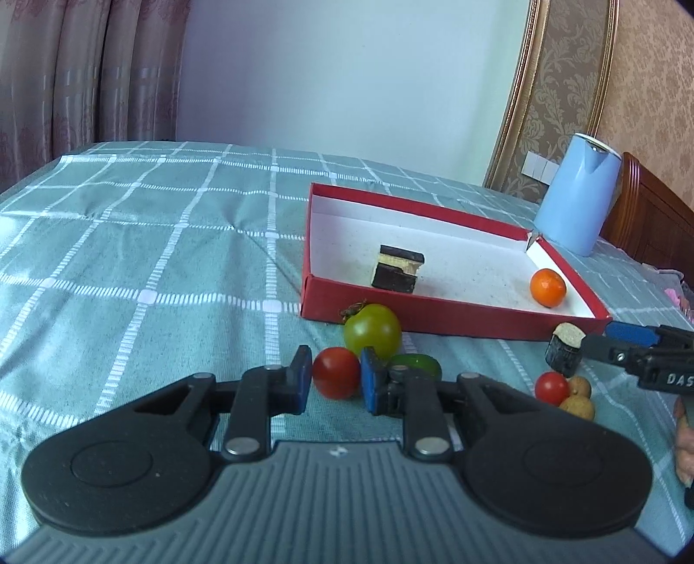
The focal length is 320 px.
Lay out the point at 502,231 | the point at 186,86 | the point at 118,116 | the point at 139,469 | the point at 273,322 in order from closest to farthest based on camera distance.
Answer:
the point at 139,469, the point at 273,322, the point at 502,231, the point at 118,116, the point at 186,86

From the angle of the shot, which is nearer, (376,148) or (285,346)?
(285,346)

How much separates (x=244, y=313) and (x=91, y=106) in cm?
87.2

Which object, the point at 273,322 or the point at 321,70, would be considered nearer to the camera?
the point at 273,322

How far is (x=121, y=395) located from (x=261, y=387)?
0.326 feet

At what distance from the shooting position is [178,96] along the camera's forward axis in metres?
1.019

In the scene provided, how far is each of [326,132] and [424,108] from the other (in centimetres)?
36.6

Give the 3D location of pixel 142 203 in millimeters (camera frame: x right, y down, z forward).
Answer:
(-212, -78, 299)

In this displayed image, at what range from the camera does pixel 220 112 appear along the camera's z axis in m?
1.060

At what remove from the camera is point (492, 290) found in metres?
0.300

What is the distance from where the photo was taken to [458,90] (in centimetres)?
95.8

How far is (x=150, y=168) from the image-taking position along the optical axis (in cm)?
38.9

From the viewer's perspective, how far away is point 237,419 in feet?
0.230

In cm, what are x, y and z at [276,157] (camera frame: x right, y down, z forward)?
(-10.8, -20.8, 54.0)

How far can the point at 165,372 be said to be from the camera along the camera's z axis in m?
0.148

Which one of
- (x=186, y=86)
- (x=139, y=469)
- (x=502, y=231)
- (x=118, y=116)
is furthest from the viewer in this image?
(x=186, y=86)

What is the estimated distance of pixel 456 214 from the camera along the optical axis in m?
0.381

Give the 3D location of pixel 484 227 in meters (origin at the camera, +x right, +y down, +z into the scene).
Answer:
(0.192, -0.062, 0.390)

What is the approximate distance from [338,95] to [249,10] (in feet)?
1.599

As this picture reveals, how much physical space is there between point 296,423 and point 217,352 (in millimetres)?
61

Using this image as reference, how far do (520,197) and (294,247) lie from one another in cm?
106.2

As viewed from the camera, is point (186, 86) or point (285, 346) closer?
point (285, 346)

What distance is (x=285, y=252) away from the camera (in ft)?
0.905
